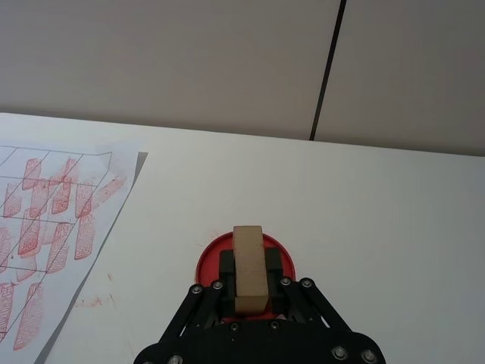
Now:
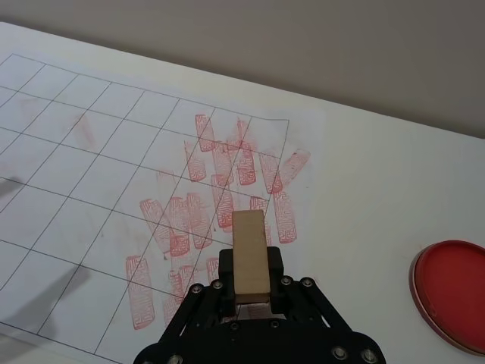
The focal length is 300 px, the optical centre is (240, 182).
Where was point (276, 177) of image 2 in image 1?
[87, 203]
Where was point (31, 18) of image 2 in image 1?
out of view
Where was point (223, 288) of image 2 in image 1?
on the gripper
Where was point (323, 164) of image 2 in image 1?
[136, 186]
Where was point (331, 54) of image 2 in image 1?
[145, 93]
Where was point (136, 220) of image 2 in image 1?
out of view
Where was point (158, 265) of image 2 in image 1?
out of view
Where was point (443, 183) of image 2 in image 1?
[245, 187]
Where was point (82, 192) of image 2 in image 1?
out of view
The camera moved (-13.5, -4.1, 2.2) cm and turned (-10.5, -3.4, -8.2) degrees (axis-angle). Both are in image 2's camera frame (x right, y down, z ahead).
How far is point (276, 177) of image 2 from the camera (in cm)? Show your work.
In image 1: (87, 203)
Lens distortion: small
Corrected for the turn = (87, 203) rotated by (10.5, 3.4, 8.2) degrees = (110, 128)
Disparity in x = 110 − 276 = -166 px
Pixels from centre = 110 − 240 = -130 px
Depth = (focal length × move right − pixels from centre × move ahead) ÷ disparity = (300 × (-13.5) − (-130) × 2.2) ÷ (-166) = (-4050 − (-286)) ÷ (-166) = -3764 ÷ (-166) = 22.7 cm
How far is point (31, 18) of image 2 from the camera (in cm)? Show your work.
In image 1: out of view, so can't triangulate
Depth by eye ≈ 31.1 cm
